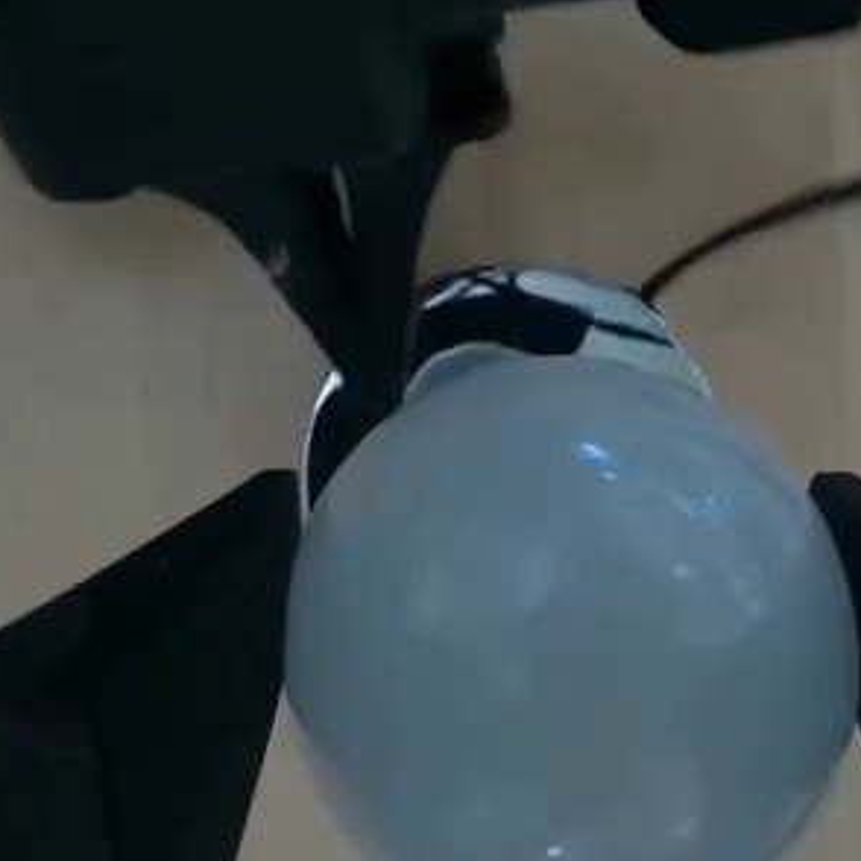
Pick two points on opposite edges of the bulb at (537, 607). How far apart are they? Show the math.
True size: about 5.4 cm
Opposite edges: (291, 607), (847, 607)
Apparent size = 847 - 291 = 556 px
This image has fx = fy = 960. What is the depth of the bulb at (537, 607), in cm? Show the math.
Distance = focal length * true size / apparent size = 960 * 5.4 / 556 = 9.3 cm
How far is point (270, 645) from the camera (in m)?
0.092
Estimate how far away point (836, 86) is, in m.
0.238
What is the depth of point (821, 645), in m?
0.088
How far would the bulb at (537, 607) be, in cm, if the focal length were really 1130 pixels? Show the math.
Distance = focal length * true size / apparent size = 1130 * 5.4 / 556 = 11.0 cm
